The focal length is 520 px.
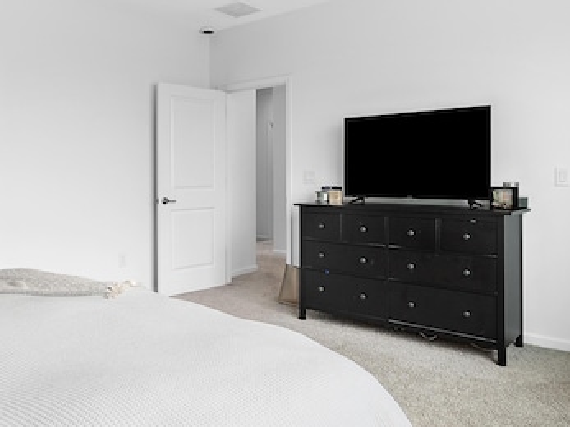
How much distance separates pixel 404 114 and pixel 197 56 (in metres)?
2.40

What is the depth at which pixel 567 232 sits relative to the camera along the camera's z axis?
3.43 metres

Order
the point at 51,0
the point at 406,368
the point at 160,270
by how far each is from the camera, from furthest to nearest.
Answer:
the point at 160,270, the point at 51,0, the point at 406,368

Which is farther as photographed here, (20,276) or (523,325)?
(523,325)

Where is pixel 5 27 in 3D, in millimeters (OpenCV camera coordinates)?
(-2075, -1384, 3659)

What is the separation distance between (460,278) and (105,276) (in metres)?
2.83

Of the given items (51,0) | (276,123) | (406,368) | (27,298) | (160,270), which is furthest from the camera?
(276,123)

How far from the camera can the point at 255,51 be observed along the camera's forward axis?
192 inches

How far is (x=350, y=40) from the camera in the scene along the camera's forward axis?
167 inches

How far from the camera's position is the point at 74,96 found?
4124mm

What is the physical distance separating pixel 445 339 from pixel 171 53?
345cm

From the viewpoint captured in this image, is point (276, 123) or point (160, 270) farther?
point (276, 123)

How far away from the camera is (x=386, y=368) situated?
309 centimetres

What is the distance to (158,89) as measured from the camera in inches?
181

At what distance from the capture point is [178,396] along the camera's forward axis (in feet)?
3.52

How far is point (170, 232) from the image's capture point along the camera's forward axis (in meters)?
4.76

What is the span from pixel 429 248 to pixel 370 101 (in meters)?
1.35

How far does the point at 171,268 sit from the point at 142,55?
77.8 inches

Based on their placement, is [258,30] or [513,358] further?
[258,30]

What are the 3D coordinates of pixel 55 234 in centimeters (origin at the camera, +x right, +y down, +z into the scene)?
(-183, 16, 406)

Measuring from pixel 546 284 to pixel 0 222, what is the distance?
378 centimetres

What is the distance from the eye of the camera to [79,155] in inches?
165

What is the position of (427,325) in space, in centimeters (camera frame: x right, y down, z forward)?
(91, 71, 350)
